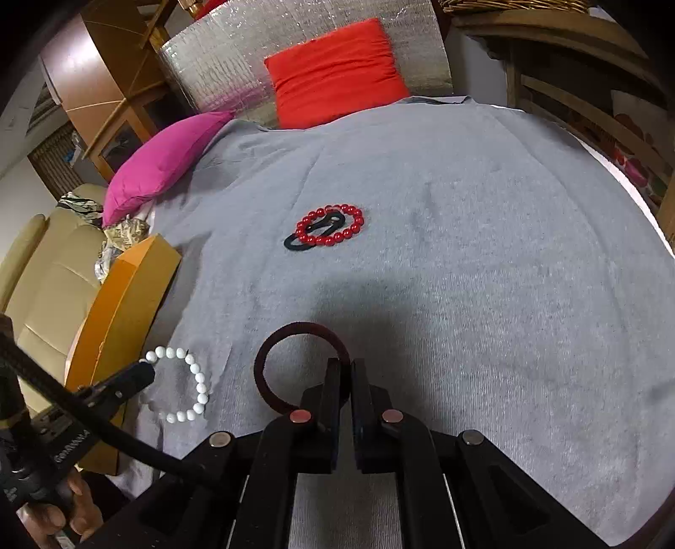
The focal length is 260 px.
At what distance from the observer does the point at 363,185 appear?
292mm

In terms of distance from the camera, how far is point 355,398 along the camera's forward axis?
9.3 centimetres

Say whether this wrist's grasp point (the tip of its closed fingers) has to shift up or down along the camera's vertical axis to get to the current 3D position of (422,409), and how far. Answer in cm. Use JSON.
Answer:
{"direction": "down", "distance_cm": 3.2}

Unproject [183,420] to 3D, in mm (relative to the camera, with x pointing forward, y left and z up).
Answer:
(196, 153, -118)

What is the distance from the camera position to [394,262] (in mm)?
213

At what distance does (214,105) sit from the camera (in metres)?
0.734

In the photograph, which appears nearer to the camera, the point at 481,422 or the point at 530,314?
the point at 481,422

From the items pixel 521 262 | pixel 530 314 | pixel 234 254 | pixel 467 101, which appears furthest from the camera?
pixel 467 101

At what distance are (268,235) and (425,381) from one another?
23.7 cm

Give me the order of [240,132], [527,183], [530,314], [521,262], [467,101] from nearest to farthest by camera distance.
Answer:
[530,314] < [521,262] < [527,183] < [467,101] < [240,132]

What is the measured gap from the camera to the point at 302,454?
0.067m

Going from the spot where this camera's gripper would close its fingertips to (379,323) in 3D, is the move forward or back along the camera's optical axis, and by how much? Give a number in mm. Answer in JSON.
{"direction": "forward", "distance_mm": 57}

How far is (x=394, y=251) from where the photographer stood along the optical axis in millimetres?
219

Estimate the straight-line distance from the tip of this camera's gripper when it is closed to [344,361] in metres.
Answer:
0.007

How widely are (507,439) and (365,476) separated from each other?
8.8cm

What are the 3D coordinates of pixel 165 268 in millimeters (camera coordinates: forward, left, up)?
(331, 272, 46)

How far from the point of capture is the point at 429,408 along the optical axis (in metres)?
0.143

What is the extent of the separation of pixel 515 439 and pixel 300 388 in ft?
0.489

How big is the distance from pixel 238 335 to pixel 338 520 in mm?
176

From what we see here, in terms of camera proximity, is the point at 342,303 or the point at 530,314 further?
the point at 342,303

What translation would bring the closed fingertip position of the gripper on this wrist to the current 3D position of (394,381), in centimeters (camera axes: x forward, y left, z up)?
(3.0, -3.3, -1.7)

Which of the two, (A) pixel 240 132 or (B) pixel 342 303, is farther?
(A) pixel 240 132

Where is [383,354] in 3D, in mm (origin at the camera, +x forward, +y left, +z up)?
(173, -28, -38)

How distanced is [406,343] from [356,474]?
94mm

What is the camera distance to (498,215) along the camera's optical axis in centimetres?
20.6

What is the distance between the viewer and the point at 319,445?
0.070 meters

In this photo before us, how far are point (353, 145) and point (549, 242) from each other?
1.101 ft
